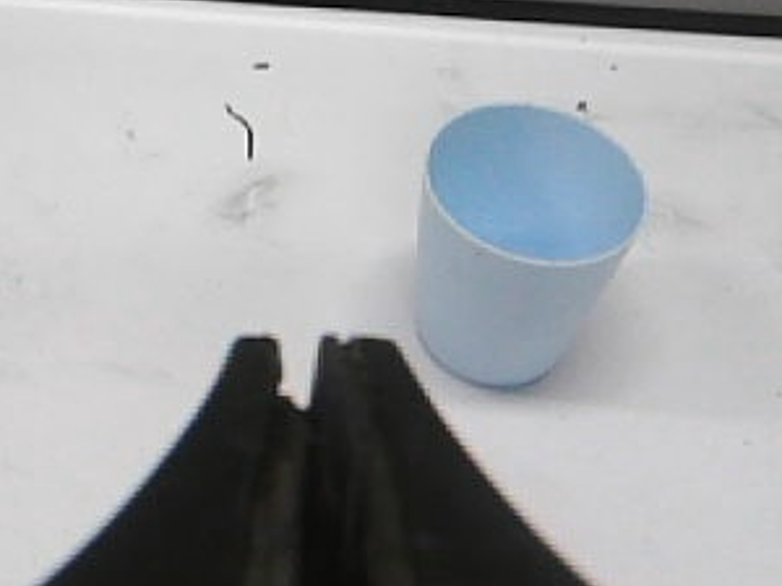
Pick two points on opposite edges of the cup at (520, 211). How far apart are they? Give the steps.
Real size ≈ 10.0 cm
Opposite edges: (438, 361), (573, 117)
Size in pixels = sqrt((573 - 438)^2 + (361 - 117)^2) = 279 px
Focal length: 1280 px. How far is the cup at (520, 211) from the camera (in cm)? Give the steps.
Distance = focal length * real size / size in pixels = 1280 * 10.0 / 279 = 45.9 cm
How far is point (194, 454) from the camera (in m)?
0.099
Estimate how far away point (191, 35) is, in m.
0.590
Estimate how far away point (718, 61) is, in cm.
61.6
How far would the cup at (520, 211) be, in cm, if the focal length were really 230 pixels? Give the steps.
Distance = focal length * real size / size in pixels = 230 * 10.0 / 279 = 8.2 cm
